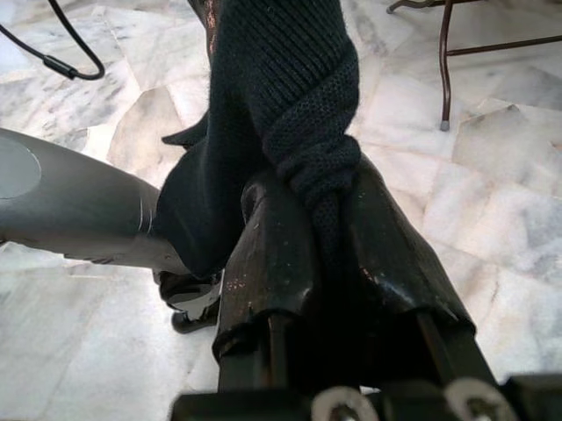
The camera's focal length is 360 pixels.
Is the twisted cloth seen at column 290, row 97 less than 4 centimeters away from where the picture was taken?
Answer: No
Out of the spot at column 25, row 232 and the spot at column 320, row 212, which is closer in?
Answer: The spot at column 320, row 212
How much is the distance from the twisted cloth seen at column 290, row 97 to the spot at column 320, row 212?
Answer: Around 2.2 centimeters
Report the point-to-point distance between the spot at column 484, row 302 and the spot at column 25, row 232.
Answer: Around 90.8 centimeters
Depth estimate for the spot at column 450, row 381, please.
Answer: Around 6.4 centimeters
